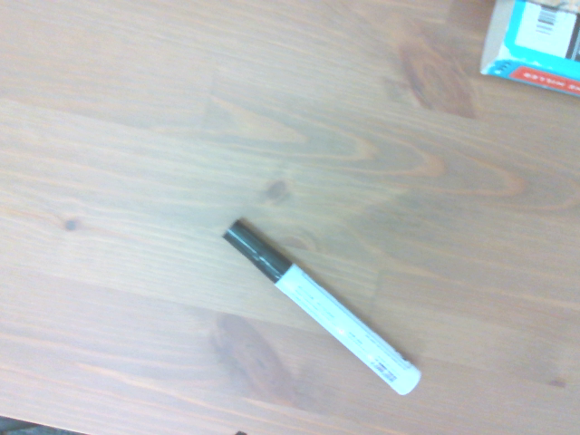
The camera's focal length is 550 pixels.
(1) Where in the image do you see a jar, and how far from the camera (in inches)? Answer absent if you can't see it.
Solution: absent
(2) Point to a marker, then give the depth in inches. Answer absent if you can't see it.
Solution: (322, 309), 11.3 inches
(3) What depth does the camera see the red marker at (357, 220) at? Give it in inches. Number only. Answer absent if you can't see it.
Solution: absent
